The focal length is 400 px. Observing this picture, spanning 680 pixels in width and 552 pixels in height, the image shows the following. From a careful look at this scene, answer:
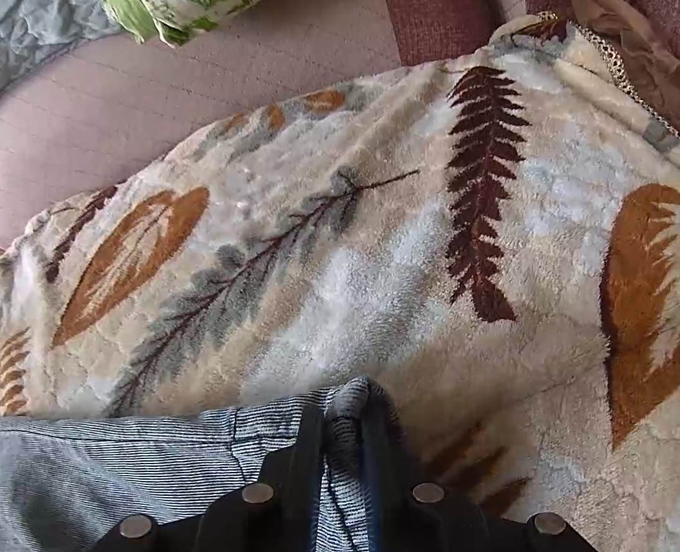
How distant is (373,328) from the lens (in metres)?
0.182

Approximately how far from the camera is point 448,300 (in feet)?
0.598

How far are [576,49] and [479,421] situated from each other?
29.4cm

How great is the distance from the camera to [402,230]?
0.682ft

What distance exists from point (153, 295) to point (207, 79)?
215 mm

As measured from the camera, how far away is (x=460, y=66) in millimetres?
297

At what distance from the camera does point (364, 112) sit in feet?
0.954

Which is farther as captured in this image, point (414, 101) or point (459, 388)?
point (414, 101)

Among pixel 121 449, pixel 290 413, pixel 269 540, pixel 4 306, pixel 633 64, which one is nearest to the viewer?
pixel 269 540

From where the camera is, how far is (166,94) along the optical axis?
33.2cm

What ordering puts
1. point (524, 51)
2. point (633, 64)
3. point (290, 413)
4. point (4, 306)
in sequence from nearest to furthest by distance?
point (290, 413), point (633, 64), point (524, 51), point (4, 306)

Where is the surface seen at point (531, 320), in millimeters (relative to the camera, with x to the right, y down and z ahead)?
(86, 19, 163)

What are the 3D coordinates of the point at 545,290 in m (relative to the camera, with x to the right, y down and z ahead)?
(0.096, 0.005, 0.169)

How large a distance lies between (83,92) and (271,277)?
0.318 meters

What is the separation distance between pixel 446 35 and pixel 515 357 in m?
0.304

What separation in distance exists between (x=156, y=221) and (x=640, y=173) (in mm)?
349

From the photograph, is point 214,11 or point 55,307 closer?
point 214,11

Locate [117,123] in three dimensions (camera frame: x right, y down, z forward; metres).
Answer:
(-0.230, -0.165, 0.347)

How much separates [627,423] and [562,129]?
0.618 feet

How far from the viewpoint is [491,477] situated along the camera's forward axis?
0.134 meters

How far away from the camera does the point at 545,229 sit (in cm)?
18.7

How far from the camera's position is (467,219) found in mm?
204

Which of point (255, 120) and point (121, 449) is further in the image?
point (255, 120)
